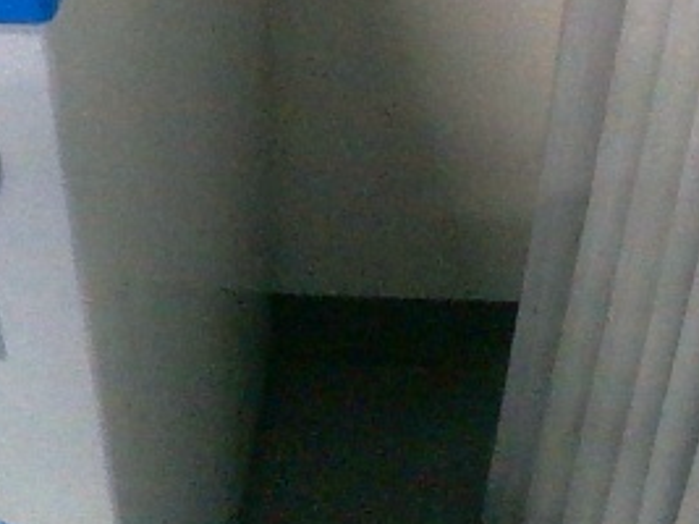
The estimated depth of the point at column 566, row 182 from the camera is 87.2cm.
The z-distance from the camera to the point at column 579, row 127 is 83.5cm.
Relative to the camera, the point at column 3, row 184 sits at a depth of 46.2cm.
Measured point to point, the point at column 579, row 127 and the point at column 619, row 365 are 18.8cm apart.
The range from the camera to the point at column 653, row 370 is 74.9cm.
The photo places the point at column 613, row 404 at a depth of 82.2cm.
In camera coordinates, the point at column 27, row 158 has a depth of 45.4cm.
